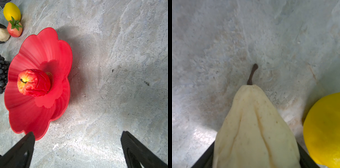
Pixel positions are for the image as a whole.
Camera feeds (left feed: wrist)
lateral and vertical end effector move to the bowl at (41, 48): left: 10.7 centimeters and up: 4.9 centimeters
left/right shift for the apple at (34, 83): left: 9.7 centimeters
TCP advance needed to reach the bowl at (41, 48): 23.2 centimeters
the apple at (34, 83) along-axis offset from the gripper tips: 12.7 centimeters
